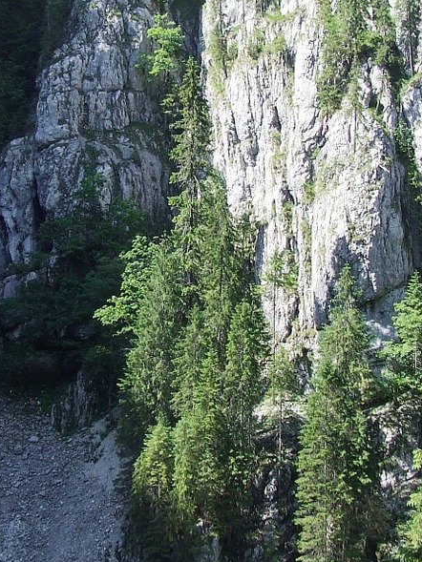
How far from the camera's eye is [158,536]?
2461 centimetres

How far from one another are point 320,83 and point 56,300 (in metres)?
17.9

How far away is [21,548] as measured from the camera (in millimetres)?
27895

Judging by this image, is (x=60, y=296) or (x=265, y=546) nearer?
(x=265, y=546)

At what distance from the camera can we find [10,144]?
45.5m

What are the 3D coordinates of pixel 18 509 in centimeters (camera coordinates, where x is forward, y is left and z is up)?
(2959, 734, -870)

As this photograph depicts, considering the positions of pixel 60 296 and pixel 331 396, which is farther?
pixel 60 296

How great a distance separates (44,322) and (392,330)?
17218 mm

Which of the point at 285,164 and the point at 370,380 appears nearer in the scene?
the point at 370,380

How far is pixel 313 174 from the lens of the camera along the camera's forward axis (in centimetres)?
3767

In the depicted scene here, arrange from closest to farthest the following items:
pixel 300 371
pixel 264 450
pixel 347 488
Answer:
pixel 347 488, pixel 264 450, pixel 300 371

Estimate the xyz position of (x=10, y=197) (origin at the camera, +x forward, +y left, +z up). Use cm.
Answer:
(4460, 1214, 513)

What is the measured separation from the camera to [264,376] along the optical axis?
3126 centimetres

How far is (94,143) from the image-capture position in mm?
45194

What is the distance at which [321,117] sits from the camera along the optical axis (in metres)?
38.0

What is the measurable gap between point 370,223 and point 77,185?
18.5 meters

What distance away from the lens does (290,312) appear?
36.3 m

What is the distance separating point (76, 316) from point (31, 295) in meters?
3.14

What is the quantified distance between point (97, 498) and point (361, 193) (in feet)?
58.4

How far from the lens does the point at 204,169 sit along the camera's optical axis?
37.5m

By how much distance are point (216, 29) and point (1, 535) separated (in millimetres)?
33495

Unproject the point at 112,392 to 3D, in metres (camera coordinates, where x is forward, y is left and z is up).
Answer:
(35.10, 4.57, -5.12)

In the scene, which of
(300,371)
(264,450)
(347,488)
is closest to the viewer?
(347,488)
